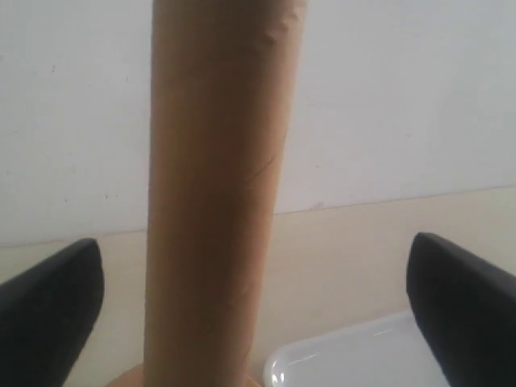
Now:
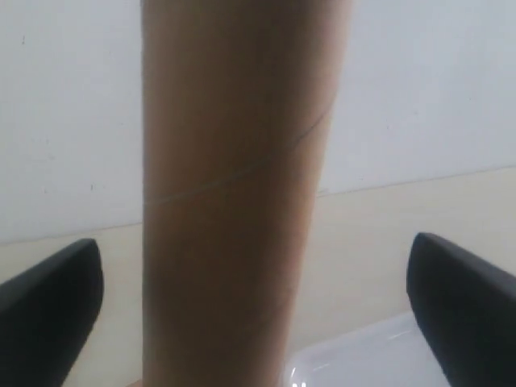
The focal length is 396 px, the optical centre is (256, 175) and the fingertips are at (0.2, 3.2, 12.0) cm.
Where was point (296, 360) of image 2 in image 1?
[278, 354]
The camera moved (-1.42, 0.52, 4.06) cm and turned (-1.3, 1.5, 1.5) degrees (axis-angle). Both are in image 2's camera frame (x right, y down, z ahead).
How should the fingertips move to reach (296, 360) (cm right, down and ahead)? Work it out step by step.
Same point in image 1: (278, 354)
Lens distortion: small
With the camera's turn undone = (278, 354) rotated by (1.3, -1.5, -1.5) degrees = (272, 343)
Disparity in x = 272 - 296 = -24 px
Pixels from centre = 272 - 256 = 16 px
Depth = (focal length · move right - pixels from centre · move ahead) / disparity = (396 · (-1.42) - 16 · 4.06) / (-24) = (-562.32 - 64.96) / (-24) = -627.28 / (-24) = 26.1 cm
Right of the camera = (x - centre x) · depth / focal length = (296 - 256) · 26.1 / 396 = 2.6 cm
Down from the camera = (y - centre y) · depth / focal length = (360 - 175) · 26.1 / 396 = 12.2 cm
Offset = (right, down, depth) - fingertips = (2.6, 12.2, 26.1) - (0.2, 3.2, 12.0) = (2.4, 9.0, 14.1) cm
Is that point where the fingertips would close? no
